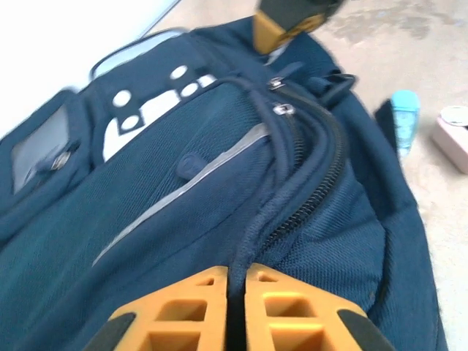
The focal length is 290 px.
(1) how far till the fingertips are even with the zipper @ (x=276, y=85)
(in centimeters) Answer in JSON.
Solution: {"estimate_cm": 15.4}
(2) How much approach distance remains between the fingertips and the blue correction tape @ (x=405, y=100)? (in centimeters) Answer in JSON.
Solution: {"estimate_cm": 24.1}
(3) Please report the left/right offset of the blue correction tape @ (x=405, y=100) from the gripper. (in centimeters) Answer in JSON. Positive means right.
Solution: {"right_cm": 18.6}
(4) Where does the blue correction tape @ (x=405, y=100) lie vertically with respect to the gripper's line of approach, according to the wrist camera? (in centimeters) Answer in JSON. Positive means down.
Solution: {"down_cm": -0.9}
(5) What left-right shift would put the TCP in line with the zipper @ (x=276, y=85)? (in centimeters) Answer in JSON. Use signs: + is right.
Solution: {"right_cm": 3.3}
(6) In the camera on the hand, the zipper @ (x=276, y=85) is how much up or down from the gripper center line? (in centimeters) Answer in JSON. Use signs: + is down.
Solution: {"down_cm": -3.7}
